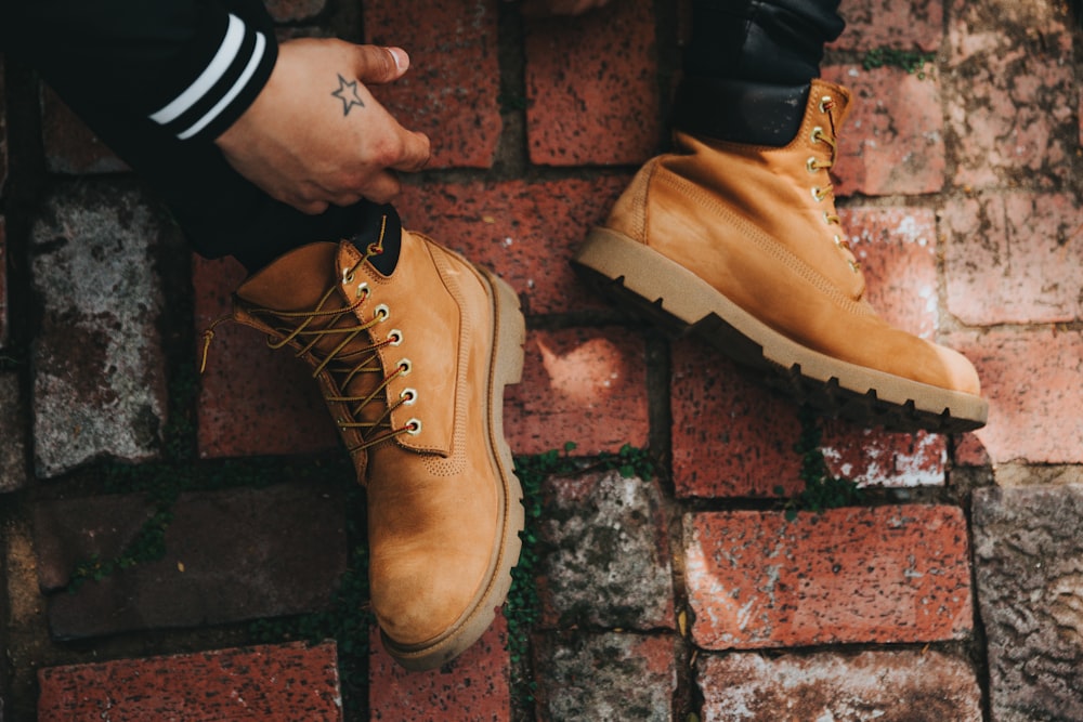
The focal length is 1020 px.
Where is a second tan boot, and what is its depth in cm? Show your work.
Pixel: (412, 423)
Edge pixels: (369, 245), (470, 644)
Size in the image = sqrt((470 - 369)**2 + (644 - 245)**2) = 412 px
Physical size ~ 27.9 cm
Distance = focal length * physical size / size in the image = 1020 * 27.9 / 412 = 69.1 cm
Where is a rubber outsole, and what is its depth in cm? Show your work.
Pixel: (767, 345)
Edge pixels: (578, 254), (971, 430)
Size in the image = sqrt((971 - 578)**2 + (430 - 254)**2) = 431 px
Physical size ~ 30.2 cm
Distance = focal length * physical size / size in the image = 1020 * 30.2 / 431 = 71.5 cm
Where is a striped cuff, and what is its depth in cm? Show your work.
Pixel: (221, 84)
Edge pixels: (177, 136), (265, 36)
Size in the image = sqrt((265 - 177)**2 + (136 - 36)**2) = 133 px
Physical size ~ 7.4 cm
Distance = focal length * physical size / size in the image = 1020 * 7.4 / 133 = 56.8 cm
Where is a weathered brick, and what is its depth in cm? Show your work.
Pixel: (197, 559)
Edge pixels: (39, 574), (344, 543)
Size in the image = sqrt((344 - 39)**2 + (574 - 543)**2) = 307 px
Physical size ~ 23.0 cm
Distance = focal length * physical size / size in the image = 1020 * 23.0 / 307 = 76.4 cm
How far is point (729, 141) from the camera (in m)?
0.70
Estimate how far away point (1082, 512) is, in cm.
77.6
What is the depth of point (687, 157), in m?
0.71
